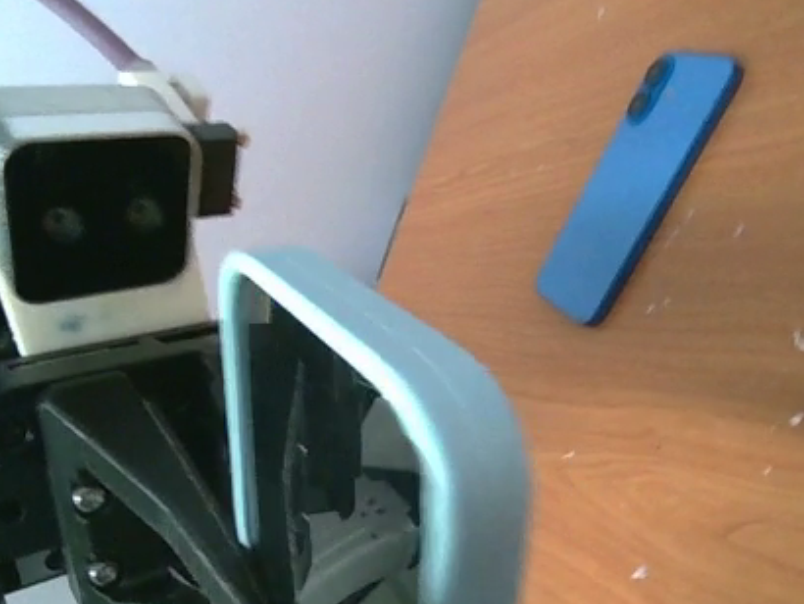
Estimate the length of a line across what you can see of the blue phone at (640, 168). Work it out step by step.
True size ≈ 14.5 cm
Edge pixels: (560, 310), (705, 56)
Size in pixels = √((705 − 560)² + (310 − 56)²) = 292 px
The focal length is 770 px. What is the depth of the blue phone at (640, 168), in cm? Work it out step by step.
Depth = focal length × true size / size in pixels = 770 × 14.5 / 292 = 38.2 cm
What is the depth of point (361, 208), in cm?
76.9
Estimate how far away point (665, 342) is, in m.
0.355
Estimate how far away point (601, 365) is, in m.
0.392
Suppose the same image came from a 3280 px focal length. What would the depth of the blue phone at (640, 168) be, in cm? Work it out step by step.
Depth = focal length × true size / size in pixels = 3280 × 14.5 / 292 = 162.9 cm
